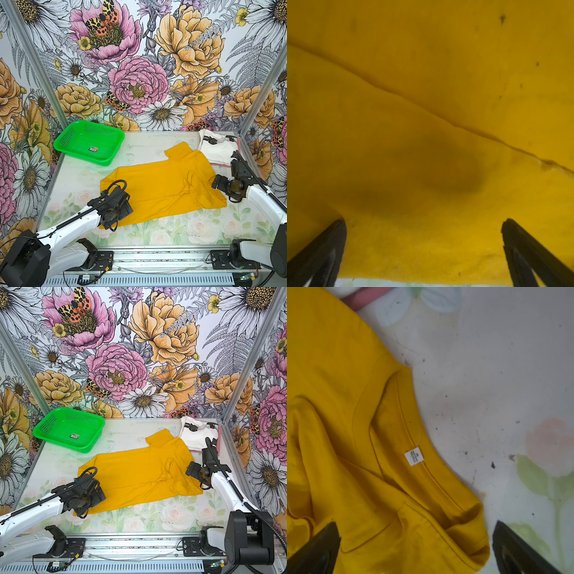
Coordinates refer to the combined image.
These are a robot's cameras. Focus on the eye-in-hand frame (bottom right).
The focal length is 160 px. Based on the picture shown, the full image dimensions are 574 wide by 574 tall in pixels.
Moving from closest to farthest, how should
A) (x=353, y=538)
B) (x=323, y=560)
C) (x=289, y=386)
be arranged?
(x=323, y=560)
(x=353, y=538)
(x=289, y=386)

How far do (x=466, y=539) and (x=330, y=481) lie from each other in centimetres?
15.1

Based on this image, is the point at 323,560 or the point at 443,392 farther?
the point at 443,392

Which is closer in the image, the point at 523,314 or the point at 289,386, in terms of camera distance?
the point at 523,314

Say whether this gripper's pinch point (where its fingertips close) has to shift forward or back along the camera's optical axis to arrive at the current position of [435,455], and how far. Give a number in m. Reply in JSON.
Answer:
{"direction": "forward", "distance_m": 0.067}

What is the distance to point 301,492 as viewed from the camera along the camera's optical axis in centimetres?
16.9

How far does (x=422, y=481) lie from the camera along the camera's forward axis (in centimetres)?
16.0

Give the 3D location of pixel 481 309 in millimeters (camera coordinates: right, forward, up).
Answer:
(45, 154, 100)

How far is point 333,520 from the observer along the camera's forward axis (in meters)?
0.161

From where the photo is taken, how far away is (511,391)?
0.497ft

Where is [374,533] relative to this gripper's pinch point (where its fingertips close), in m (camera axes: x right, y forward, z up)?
(-0.045, 0.058, -0.040)

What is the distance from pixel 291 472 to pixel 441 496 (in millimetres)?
180

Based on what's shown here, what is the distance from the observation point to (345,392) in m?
0.164

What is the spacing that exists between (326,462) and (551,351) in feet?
0.788

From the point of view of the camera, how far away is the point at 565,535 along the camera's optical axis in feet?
0.481

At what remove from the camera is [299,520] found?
6.33 inches

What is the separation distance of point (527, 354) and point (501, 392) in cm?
3.5

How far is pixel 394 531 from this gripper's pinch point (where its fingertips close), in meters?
0.081

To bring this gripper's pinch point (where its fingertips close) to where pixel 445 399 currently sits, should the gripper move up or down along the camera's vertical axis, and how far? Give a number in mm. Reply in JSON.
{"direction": "up", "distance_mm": 83}

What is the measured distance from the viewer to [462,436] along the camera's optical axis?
15.7 centimetres

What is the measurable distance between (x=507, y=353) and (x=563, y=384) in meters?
0.050

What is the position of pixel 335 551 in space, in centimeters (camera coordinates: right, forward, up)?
(-5.2, 8.0, -6.2)

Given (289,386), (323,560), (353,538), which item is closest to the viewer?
(323,560)

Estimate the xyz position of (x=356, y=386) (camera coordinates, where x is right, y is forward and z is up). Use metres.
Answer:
(-0.077, 0.161, 0.042)

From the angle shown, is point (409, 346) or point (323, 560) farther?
point (409, 346)

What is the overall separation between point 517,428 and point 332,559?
0.161m

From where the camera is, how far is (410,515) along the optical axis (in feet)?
0.528
